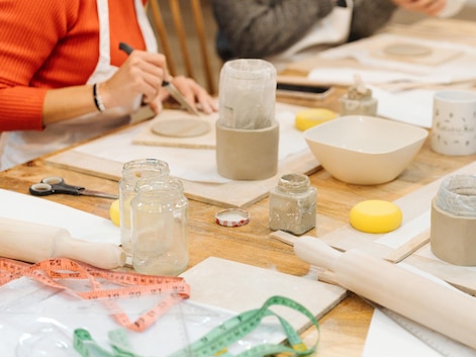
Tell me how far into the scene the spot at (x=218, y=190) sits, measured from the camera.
About 2.00 meters
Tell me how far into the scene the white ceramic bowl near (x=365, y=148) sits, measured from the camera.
About 2.11 meters
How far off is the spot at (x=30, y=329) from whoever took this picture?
About 1.59 meters
